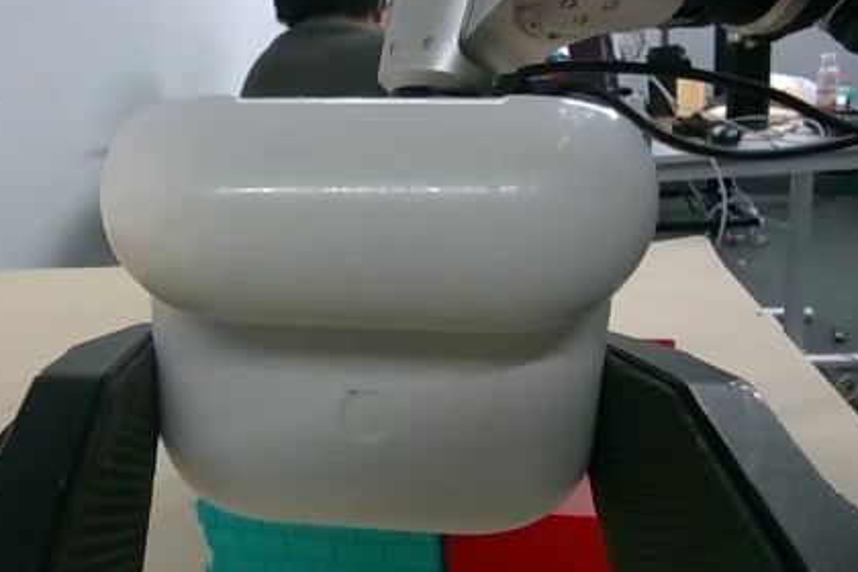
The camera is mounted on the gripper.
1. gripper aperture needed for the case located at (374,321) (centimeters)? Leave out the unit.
4.9
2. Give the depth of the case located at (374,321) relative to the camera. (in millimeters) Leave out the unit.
79
